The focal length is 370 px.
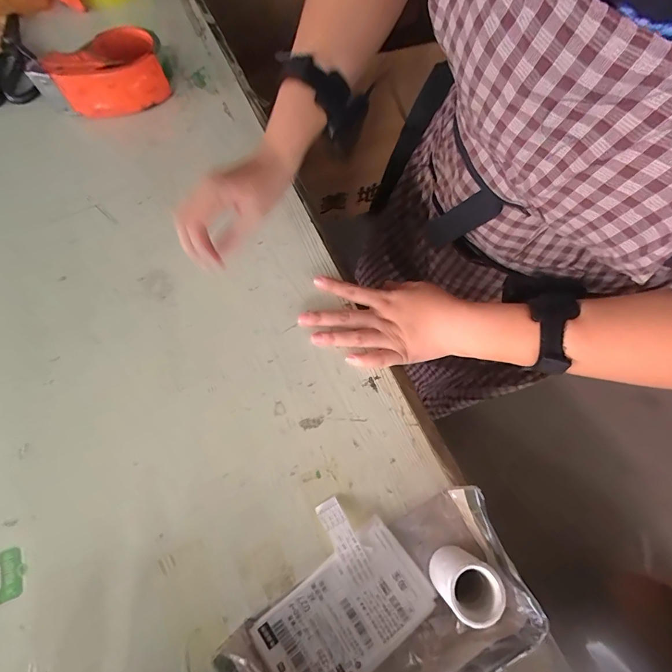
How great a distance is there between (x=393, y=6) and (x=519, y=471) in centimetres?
155.7

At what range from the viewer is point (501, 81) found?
21.9 cm

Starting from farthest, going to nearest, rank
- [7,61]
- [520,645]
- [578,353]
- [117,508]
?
[7,61]
[117,508]
[578,353]
[520,645]

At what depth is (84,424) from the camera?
0.370 metres

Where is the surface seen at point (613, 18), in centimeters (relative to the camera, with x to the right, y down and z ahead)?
(12.3, -14.1, 16.4)

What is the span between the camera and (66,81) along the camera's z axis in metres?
0.477

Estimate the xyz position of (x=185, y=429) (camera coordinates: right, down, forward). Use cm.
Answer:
(-14.8, 9.2, 36.4)

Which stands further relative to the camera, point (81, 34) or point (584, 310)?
point (81, 34)

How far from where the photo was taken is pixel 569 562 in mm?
1270

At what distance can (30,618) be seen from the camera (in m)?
0.315

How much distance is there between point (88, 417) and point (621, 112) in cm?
47.9

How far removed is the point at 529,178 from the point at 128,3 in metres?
0.810

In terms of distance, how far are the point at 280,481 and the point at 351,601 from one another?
0.377 feet

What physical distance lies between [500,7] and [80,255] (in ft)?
1.526

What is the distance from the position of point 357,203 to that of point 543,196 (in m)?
0.965

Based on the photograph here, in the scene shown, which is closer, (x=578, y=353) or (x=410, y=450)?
(x=578, y=353)

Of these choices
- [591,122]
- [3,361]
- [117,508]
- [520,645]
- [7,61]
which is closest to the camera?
[591,122]

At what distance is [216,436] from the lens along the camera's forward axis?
360 millimetres

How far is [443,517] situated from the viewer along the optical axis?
13.18 inches

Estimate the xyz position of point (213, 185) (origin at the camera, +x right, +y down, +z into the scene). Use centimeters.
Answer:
(-11.4, -14.0, 34.3)

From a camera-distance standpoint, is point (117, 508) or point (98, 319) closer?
point (117, 508)

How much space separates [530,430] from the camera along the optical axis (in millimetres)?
1528

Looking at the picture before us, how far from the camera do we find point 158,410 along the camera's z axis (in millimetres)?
373
